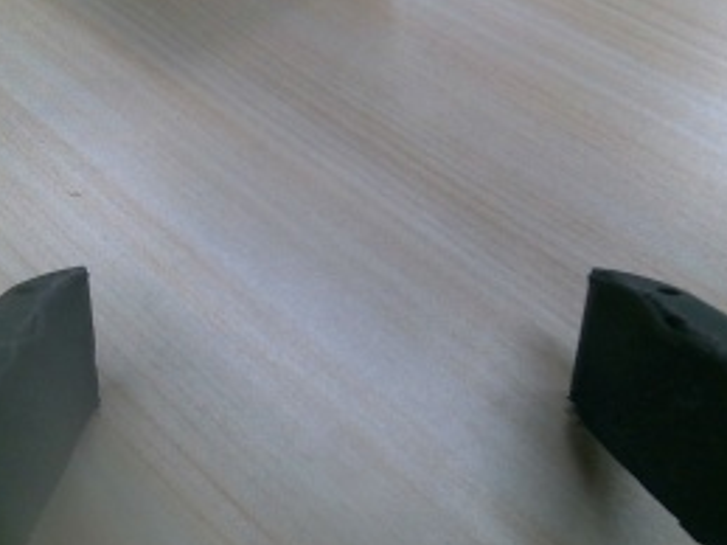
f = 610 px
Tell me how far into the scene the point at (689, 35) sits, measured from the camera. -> 16.3 cm
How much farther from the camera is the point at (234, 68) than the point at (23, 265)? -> 3.2 cm
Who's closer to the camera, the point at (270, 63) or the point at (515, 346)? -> the point at (515, 346)
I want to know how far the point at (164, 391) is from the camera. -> 10.0 cm
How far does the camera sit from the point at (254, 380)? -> 10.4 cm
